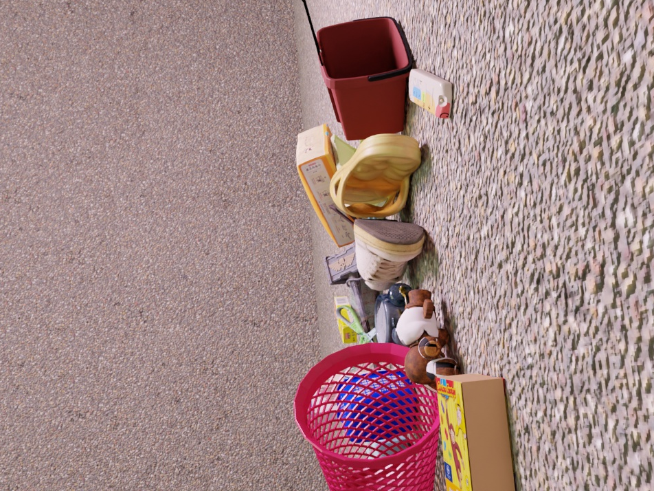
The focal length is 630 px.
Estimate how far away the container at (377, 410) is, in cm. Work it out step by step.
Edge pixels: (337, 409), (418, 409)
Physical size across the line of sight ≈ 12.1 cm
Apparent size = 418 - 337 = 81 px
Depth = focal length * physical size / apparent size = 630 * 12.1 / 81 = 94.1 cm
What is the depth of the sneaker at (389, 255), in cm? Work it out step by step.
Edge pixels: (354, 239), (425, 239)
Physical size across the line of sight ≈ 9.9 cm
Apparent size = 425 - 354 = 71 px
Depth = focal length * physical size / apparent size = 630 * 9.9 / 71 = 87.8 cm
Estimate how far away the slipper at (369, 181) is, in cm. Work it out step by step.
Edge pixels: (331, 178), (410, 178)
Physical size across the line of sight ≈ 11.0 cm
Apparent size = 410 - 331 = 79 px
Depth = focal length * physical size / apparent size = 630 * 11.0 / 79 = 87.7 cm
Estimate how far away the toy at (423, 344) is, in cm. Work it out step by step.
Edge pixels: (408, 292), (435, 381)
Physical size across the line of sight ≈ 10.7 cm
Apparent size = sqrt((435 - 408)^2 + (381 - 292)^2) = 93 px
Depth = focal length * physical size / apparent size = 630 * 10.7 / 93 = 72.5 cm
